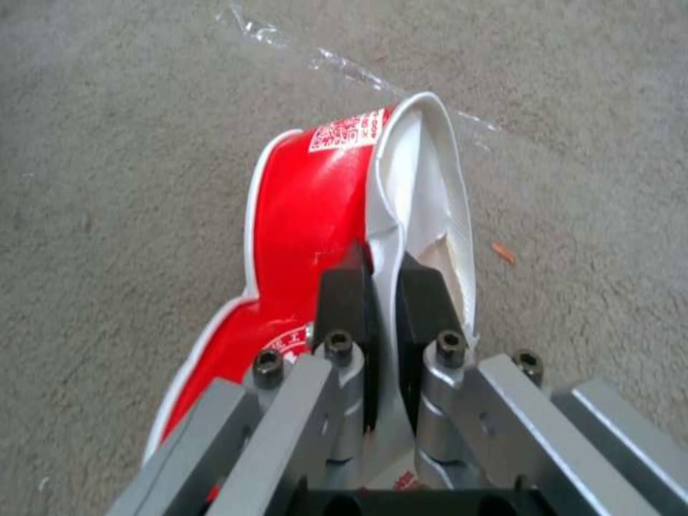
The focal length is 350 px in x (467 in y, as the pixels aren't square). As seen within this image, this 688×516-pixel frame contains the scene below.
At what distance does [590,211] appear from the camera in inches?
7.88

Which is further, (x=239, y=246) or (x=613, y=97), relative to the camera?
(x=613, y=97)

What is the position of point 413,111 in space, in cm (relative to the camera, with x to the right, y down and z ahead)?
(2.7, -4.4, 14.0)

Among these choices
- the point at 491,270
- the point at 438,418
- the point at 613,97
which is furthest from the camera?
the point at 613,97

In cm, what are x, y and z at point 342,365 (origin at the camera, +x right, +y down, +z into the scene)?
(-0.1, 2.1, 9.1)

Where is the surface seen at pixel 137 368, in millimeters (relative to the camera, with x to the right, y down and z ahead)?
(-100, 40, 167)

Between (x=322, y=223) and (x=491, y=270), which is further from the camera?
(x=491, y=270)

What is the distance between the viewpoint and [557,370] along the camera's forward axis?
0.535 feet

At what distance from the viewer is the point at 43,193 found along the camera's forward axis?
19.9 centimetres

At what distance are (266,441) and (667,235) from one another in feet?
0.773

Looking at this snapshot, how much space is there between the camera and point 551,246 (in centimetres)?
19.1

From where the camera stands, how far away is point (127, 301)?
0.590ft

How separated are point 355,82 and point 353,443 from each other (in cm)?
20.0

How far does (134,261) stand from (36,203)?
0.066 metres

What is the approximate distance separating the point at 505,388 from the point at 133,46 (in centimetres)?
28.5

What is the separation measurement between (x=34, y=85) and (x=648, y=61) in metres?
0.424

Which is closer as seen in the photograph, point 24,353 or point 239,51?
point 24,353

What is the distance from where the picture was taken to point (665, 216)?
199 mm

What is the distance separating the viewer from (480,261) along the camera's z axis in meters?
0.189

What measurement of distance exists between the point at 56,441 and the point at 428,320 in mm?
166

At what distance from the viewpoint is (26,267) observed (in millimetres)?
182

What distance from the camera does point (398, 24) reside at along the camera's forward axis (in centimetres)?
26.8

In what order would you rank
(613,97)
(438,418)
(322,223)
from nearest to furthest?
(438,418) → (322,223) → (613,97)
